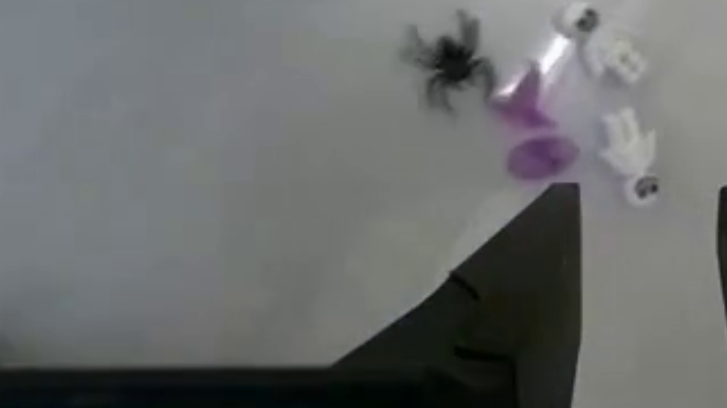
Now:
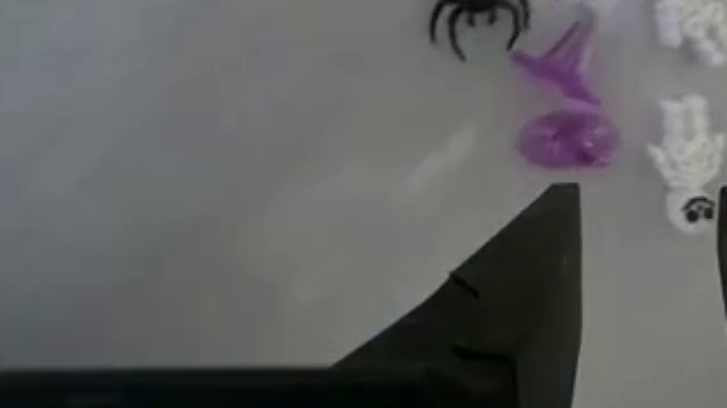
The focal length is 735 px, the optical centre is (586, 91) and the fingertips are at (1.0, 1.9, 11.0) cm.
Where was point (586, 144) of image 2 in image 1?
[556, 157]
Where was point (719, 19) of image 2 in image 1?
[627, 49]
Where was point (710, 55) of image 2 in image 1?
[627, 76]
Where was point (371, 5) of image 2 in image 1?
[376, 90]
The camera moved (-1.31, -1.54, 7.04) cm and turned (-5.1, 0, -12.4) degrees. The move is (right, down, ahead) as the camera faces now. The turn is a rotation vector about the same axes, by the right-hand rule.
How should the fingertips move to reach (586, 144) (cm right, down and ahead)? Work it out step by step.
Same point in image 1: (556, 157)
Lens distortion: small
Corrected for the turn = (556, 157) rotated by (5.1, 0, 12.4) degrees = (550, 84)
Shift in y = 84 − 144 = -60 px
Pixels from centre = 84 − 91 = -7 px
Depth = (focal length × move down − pixels from centre × move ahead) ÷ shift = (735 × (-1.54) − (-7) × 7.04) ÷ (-60) = (-1131.9 − (-49.28)) ÷ (-60) = -1082.62 ÷ (-60) = 18.0 cm
Right of the camera = (x − centre x) × depth ÷ focal length = (586 − 586) × 18.0 ÷ 735 = 0.0 cm
Down from the camera = (y − centre y) × depth ÷ focal length = (144 − 91) × 18.0 ÷ 735 = 1.3 cm
From the fingertips = (right, down, depth) − fingertips = (0.0, 1.3, 18.0) − (1.0, 1.9, 11.0) = (-1.0, -0.6, 7.0) cm
Between the fingers? no
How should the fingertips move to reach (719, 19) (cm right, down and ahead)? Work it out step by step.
Same point in image 1: (627, 49)
Lens distortion: small
Corrected for the turn = (627, 49) rotated by (5.1, 0, 12.4) degrees = (643, -7)
Shift in x = 643 − 719 = -76 px
Pixels from centre = 643 − 586 = 57 px
Depth = (focal length × move right − pixels from centre × move ahead) ÷ shift = (735 × (-1.31) − 57 × 7.04) ÷ (-76) = (-962.85 − 401.28) ÷ (-76) = -1364.13 ÷ (-76) = 17.9 cm
Right of the camera = (x − centre x) × depth ÷ focal length = (719 − 586) × 17.9 ÷ 735 = 3.2 cm
Down from the camera = (y − centre y) × depth ÷ focal length = (19 − 91) × 17.9 ÷ 735 = -1.8 cm
From the fingertips = (right, down, depth) − fingertips = (3.2, -1.8, 17.9) − (1.0, 1.9, 11.0) = (2.2, -3.7, 6.9) cm
Between the fingers? no
